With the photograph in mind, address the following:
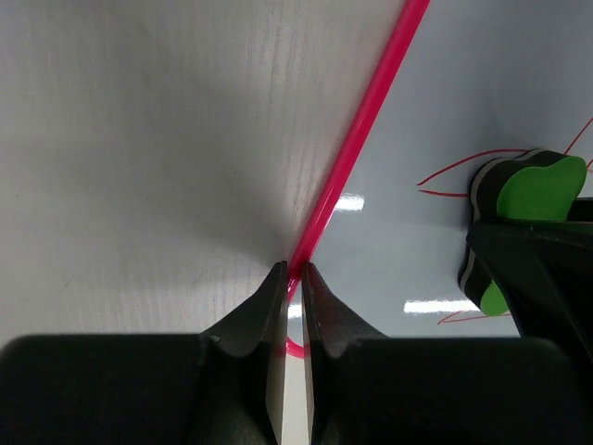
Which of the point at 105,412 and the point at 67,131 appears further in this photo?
the point at 67,131

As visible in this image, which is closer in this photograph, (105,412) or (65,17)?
(105,412)

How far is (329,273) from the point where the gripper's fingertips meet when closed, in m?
0.022

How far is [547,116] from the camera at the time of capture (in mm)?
140

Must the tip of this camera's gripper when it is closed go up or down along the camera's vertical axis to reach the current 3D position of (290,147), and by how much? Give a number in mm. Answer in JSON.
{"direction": "up", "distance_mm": 48}

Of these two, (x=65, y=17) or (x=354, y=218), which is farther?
(x=354, y=218)

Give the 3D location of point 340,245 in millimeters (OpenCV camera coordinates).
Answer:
(22, 5, 151)

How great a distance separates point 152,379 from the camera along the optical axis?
29mm

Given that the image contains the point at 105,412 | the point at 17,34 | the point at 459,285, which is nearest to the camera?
the point at 105,412

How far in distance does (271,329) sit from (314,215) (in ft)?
0.232

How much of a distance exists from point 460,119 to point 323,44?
61 mm

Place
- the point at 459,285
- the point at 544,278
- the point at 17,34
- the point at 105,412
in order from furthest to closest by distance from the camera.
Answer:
the point at 459,285, the point at 544,278, the point at 17,34, the point at 105,412

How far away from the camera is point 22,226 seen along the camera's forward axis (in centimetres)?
12.3

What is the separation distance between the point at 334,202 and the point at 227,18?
0.240 ft

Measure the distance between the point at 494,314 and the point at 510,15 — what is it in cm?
12.2

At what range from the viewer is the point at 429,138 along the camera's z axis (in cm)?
13.6

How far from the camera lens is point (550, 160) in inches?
5.35

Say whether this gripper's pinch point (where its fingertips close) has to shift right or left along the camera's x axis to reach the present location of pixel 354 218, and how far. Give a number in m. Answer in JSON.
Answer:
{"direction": "right", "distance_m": 0.029}

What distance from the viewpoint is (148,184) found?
0.124 m

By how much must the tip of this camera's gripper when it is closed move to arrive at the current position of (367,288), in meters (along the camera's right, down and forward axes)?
(0.039, 0.009, 0.016)

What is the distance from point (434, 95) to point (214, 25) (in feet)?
0.263

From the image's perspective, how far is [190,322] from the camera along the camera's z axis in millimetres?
156

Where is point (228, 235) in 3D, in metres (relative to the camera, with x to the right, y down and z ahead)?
(-0.023, 0.001, 0.139)

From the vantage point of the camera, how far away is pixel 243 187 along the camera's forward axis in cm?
13.1

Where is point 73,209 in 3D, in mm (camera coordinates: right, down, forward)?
(-74, -8, 124)

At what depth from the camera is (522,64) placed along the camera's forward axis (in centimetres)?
12.8

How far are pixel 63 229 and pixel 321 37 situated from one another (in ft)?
0.362
